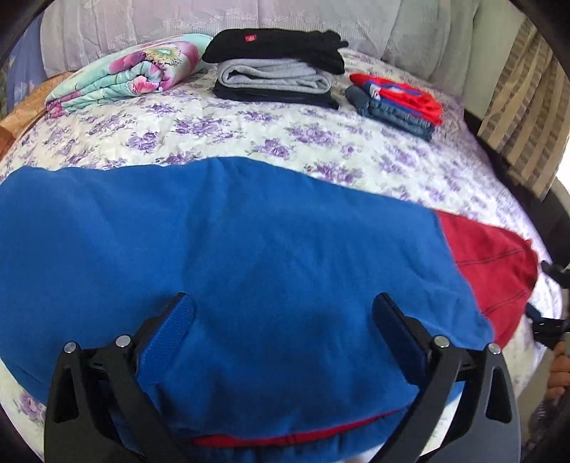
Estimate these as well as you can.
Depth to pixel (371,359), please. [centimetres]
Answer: 9 cm
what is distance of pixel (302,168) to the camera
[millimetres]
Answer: 228 mm
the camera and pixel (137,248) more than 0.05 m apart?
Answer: yes
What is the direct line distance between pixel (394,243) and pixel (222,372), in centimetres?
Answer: 14 cm
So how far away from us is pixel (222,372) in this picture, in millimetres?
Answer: 85 mm
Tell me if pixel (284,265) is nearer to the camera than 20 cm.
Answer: yes
